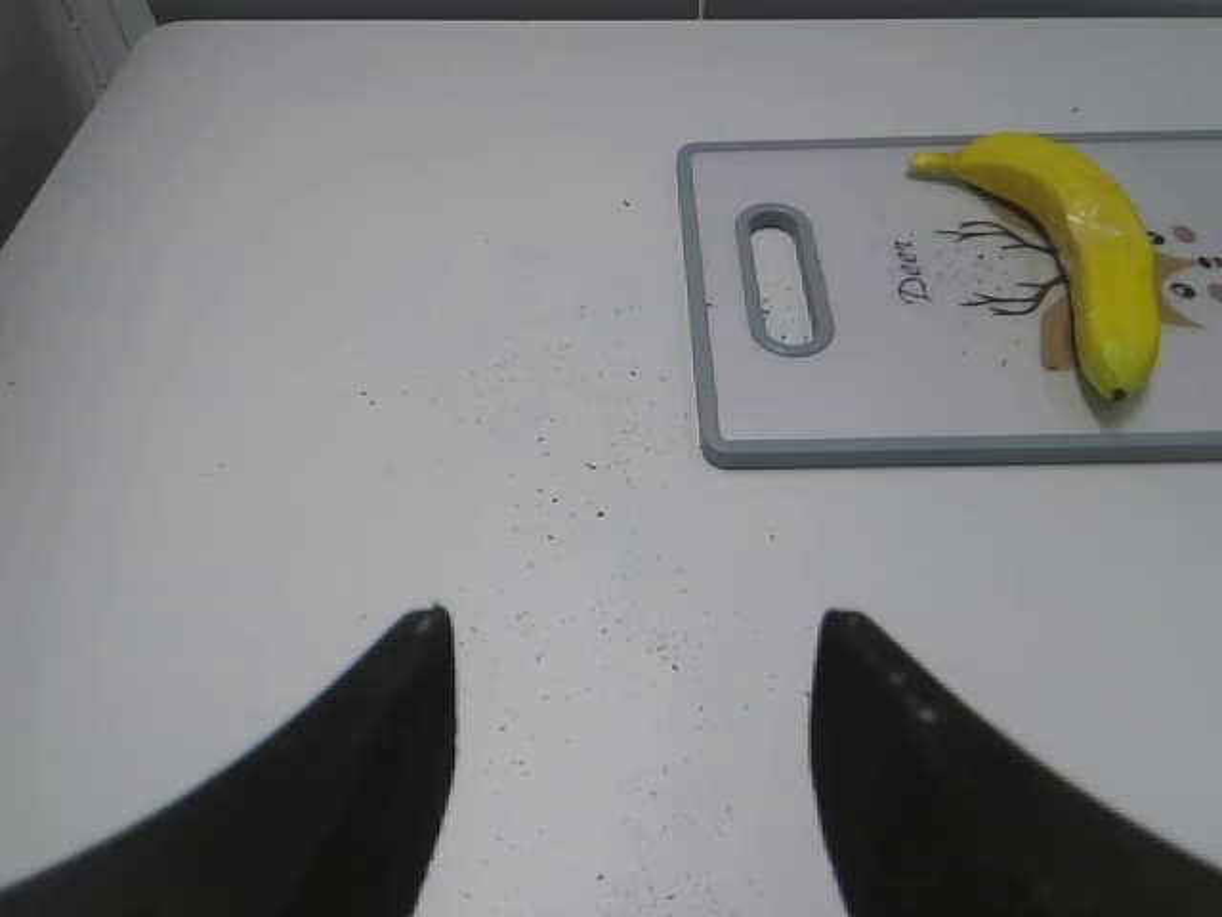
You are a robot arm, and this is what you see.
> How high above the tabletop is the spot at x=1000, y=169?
It's 2.8 cm up.
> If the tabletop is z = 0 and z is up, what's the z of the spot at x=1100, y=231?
It's 3.8 cm up.
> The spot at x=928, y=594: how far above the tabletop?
Its height is 0.0 cm.
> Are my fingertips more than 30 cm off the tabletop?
No
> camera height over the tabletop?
The camera is at 33.0 cm.
